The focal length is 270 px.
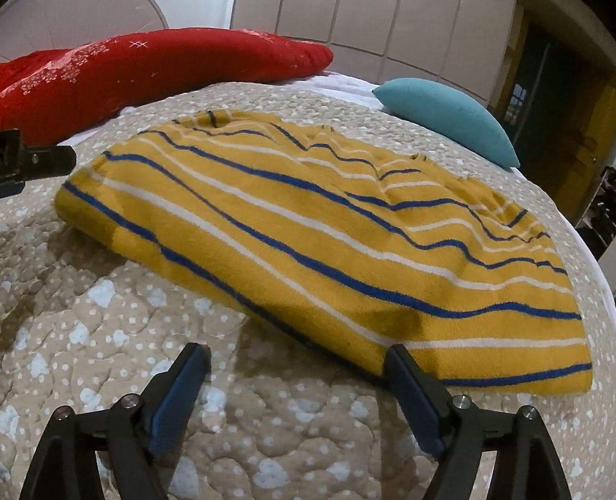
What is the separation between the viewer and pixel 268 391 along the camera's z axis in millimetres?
95

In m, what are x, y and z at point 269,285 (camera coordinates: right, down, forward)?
(-0.017, 0.016, 0.116)

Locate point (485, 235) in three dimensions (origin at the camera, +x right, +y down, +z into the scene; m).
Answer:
(0.149, -0.015, 0.185)

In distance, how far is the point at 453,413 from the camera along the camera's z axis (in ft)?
0.204

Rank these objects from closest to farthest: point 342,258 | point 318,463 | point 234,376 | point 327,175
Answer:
1. point 318,463
2. point 234,376
3. point 342,258
4. point 327,175

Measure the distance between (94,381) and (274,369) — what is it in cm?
8.3

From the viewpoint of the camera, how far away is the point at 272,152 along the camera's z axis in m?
0.186

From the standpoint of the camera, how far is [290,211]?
150mm

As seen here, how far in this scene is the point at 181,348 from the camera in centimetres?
10.0

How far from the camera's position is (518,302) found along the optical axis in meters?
0.131

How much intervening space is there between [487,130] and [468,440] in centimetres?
74.2

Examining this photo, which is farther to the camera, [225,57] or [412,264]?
[225,57]

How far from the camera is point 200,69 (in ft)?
1.447

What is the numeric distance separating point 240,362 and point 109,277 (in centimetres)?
9.2

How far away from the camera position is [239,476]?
0.066 meters

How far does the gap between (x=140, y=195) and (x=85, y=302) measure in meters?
0.075

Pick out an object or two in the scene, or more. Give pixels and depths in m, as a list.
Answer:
- bed quilt [256,453]: 0.075 m

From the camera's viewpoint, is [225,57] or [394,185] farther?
[225,57]
